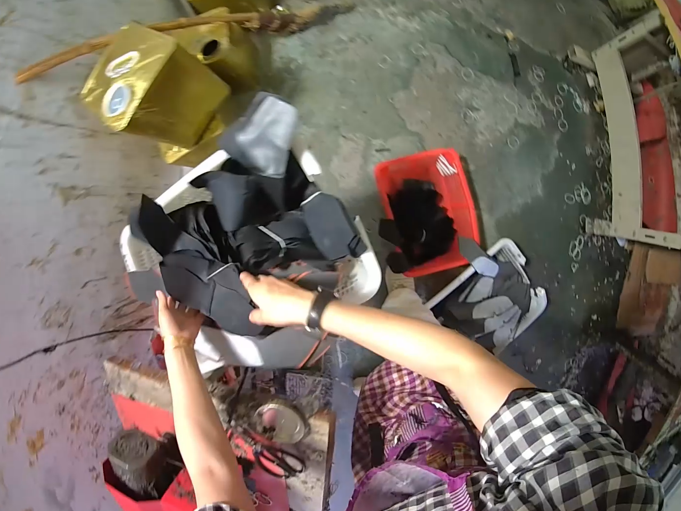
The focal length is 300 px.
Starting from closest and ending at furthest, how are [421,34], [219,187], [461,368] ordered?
1. [461,368]
2. [219,187]
3. [421,34]

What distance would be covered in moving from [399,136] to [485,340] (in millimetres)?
816

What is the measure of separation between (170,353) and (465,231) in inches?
37.59

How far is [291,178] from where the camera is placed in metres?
0.478

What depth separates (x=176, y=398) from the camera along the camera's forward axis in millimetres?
350

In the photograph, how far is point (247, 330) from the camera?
0.463m

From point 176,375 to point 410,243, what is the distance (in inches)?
31.99

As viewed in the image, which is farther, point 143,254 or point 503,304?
point 503,304

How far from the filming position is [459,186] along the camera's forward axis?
0.940 metres

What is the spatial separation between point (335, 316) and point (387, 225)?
2.236 ft

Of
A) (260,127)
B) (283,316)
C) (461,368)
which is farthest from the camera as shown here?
(260,127)

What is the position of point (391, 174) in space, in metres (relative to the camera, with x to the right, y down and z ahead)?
(0.177, -0.281, 1.009)

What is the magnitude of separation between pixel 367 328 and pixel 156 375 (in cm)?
42.8

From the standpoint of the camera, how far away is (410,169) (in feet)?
3.247

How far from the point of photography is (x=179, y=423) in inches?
12.66

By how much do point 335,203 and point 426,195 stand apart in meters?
0.671

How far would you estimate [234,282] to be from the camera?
1.506 feet

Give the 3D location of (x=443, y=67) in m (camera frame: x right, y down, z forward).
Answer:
(0.401, -0.735, 0.956)

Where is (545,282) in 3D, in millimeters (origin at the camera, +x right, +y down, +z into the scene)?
(881, 109, 1070)

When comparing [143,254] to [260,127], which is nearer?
[260,127]

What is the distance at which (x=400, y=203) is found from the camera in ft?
3.350

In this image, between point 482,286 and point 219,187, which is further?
point 482,286

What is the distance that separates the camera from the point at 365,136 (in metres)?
1.033
